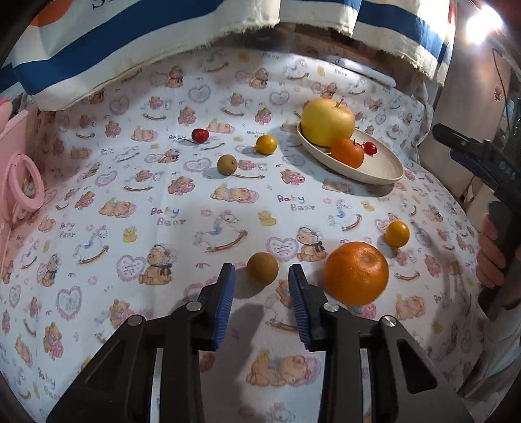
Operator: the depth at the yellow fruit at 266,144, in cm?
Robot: approximately 25.5 centimetres
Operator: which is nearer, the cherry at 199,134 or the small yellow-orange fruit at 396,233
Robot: the small yellow-orange fruit
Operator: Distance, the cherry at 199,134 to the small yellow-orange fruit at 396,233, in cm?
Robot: approximately 28.1 centimetres
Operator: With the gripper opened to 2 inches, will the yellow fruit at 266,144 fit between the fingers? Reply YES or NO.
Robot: YES
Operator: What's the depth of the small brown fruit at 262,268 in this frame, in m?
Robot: approximately 0.123 metres
